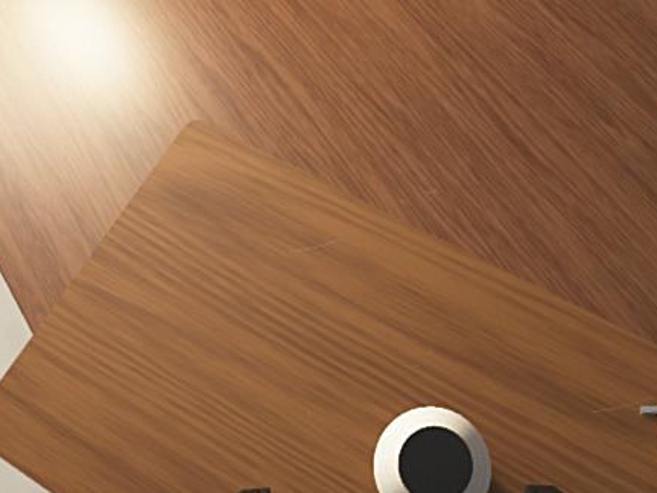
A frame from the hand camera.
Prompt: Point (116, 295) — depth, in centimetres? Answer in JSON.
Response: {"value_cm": 43.1}

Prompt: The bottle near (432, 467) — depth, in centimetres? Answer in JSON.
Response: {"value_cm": 24.9}

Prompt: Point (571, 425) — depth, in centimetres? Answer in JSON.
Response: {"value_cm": 36.6}

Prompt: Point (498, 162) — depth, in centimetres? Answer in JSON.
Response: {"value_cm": 43.1}

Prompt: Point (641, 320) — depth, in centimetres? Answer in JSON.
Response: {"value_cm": 38.2}

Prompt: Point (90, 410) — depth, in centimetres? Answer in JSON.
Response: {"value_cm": 40.5}

